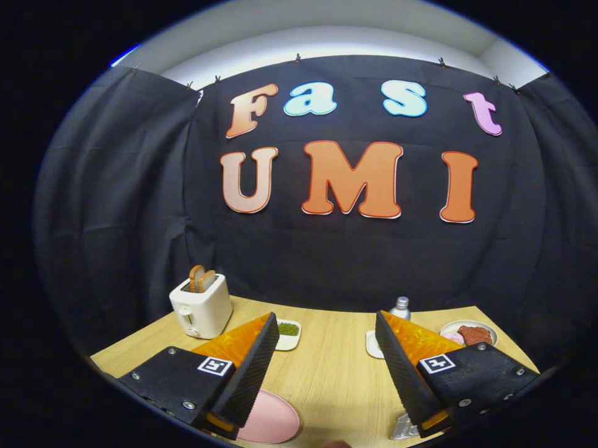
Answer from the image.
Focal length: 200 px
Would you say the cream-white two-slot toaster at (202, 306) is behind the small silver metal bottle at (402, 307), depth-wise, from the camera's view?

Yes.

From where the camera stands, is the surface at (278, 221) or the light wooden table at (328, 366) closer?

The light wooden table at (328, 366).

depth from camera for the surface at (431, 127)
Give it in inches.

22.6 inches.

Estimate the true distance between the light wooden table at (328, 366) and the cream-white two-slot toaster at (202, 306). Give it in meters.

0.371 meters.

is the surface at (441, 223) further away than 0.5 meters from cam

Yes.

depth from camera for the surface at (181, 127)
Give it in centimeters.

88.7 centimeters.

